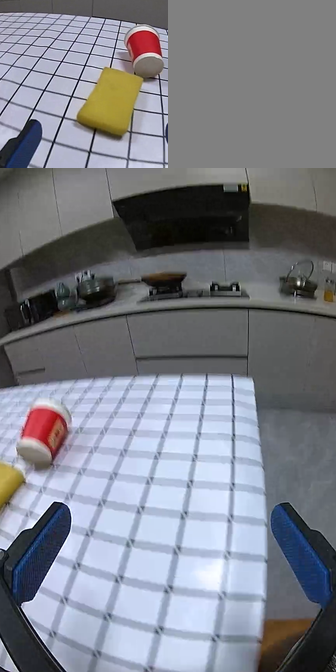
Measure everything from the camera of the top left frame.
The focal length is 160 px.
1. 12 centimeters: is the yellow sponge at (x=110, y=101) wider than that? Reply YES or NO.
NO.
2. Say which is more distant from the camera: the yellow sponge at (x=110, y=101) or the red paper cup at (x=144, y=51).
red paper cup
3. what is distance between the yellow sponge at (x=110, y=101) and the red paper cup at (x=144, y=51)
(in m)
0.11
